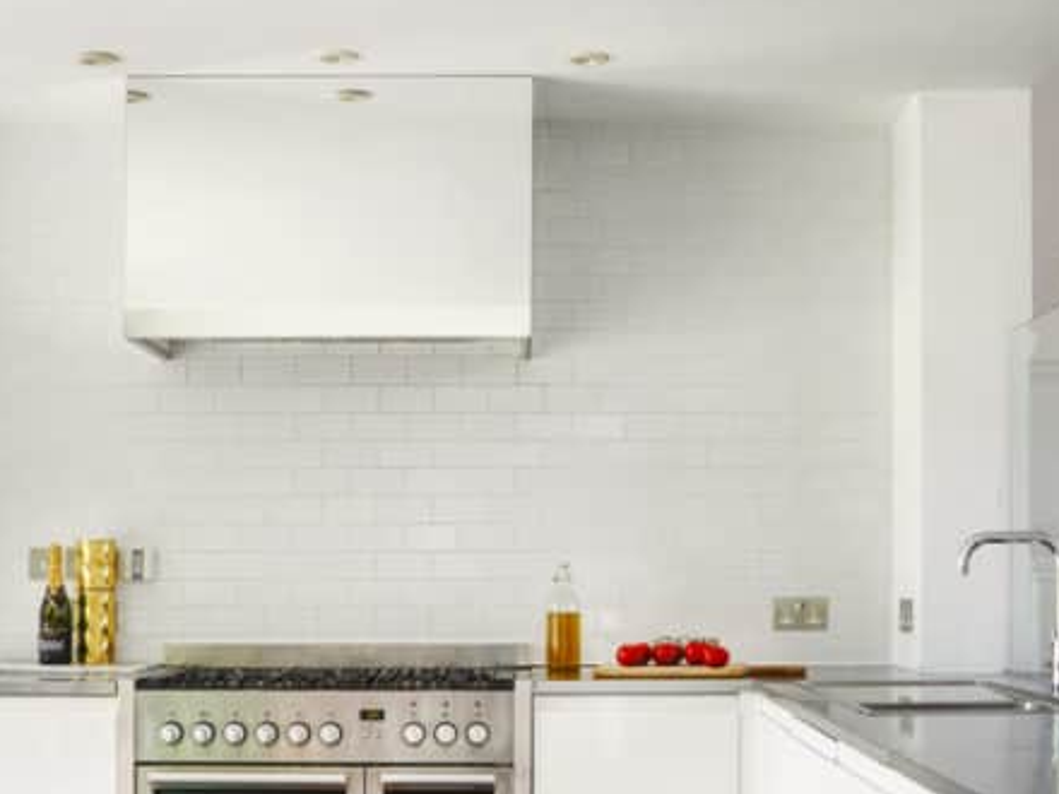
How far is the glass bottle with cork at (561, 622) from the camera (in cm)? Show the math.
Opposite edges: (563, 564), (562, 679)
True size: about 31.7 cm
Apparent size = sqrt((563 - 562)^2 + (679 - 564)^2) = 115 px
Focal length: about 1580 px
Depth = focal length * true size / apparent size = 1580 * 31.7 / 115 = 435.5 cm
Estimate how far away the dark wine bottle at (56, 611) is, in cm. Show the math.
Opposite edges: (55, 542), (55, 665)
True size: about 34.7 cm
Apparent size = 665 - 542 = 123 px
Depth = focal length * true size / apparent size = 1580 * 34.7 / 123 = 445.7 cm
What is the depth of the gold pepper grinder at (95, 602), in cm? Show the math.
Opposite edges: (98, 537), (97, 666)
True size: about 36.4 cm
Apparent size = sqrt((98 - 97)^2 + (666 - 537)^2) = 129 px
Depth = focal length * true size / apparent size = 1580 * 36.4 / 129 = 445.8 cm
